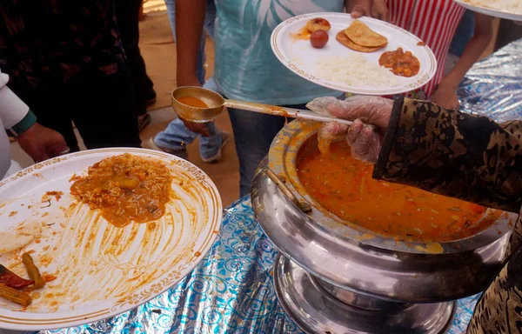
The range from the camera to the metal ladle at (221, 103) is 77 centimetres.
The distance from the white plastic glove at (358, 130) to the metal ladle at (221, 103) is 23 centimetres.
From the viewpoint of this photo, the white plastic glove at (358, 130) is 62 centimetres away.
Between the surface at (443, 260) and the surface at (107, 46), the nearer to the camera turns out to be the surface at (443, 260).
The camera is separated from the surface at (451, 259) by 57 centimetres.
